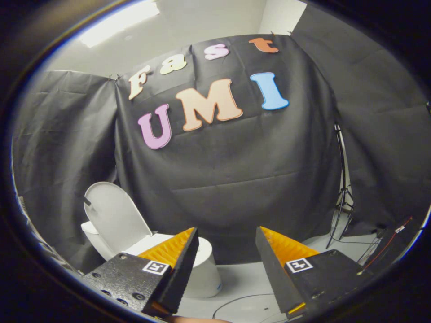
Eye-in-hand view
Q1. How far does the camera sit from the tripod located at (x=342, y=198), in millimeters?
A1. Roughly 679 millimeters.

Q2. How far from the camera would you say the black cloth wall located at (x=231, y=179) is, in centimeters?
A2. Roughly 76.8 centimeters.

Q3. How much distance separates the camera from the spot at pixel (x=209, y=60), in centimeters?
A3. Roughly 77.6 centimeters.

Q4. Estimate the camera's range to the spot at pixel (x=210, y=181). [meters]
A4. Roughly 0.796 meters.

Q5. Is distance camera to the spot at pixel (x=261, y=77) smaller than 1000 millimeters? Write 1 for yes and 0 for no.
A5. 1

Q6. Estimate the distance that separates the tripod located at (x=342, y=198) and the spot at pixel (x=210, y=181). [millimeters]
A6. Roughly 925 millimeters.

